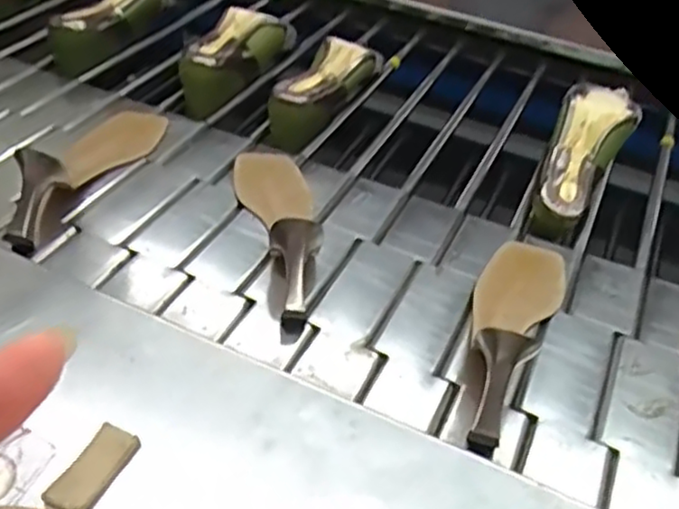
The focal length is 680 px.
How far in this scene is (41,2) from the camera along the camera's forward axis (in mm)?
1062

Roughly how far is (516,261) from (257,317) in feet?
0.859

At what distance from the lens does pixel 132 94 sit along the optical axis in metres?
0.880

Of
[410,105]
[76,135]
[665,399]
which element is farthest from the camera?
[410,105]

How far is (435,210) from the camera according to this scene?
736 mm

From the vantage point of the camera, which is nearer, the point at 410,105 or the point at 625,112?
the point at 625,112

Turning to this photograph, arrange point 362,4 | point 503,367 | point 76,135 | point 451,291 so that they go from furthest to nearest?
point 362,4
point 76,135
point 451,291
point 503,367

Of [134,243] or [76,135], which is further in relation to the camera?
[76,135]

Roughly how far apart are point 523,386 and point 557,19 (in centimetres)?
95.6

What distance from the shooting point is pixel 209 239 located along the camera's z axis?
673 millimetres

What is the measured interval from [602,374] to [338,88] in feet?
1.515

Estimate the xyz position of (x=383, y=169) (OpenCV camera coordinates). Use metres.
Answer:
(0.076, -0.148, 1.182)

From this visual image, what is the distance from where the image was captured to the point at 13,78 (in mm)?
897

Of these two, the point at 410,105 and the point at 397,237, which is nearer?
the point at 397,237

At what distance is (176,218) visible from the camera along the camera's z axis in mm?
696

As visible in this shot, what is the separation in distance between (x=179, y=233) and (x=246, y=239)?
0.216 ft

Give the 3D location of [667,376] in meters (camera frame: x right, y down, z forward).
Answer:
(0.283, 0.105, 0.586)

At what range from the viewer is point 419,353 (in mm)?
582

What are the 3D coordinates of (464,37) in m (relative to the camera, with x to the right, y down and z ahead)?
(0.197, -0.343, 1.073)

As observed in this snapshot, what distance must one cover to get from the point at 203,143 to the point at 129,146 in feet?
0.283

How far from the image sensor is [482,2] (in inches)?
52.63

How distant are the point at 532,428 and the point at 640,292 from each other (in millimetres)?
212

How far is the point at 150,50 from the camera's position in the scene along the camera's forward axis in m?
1.026
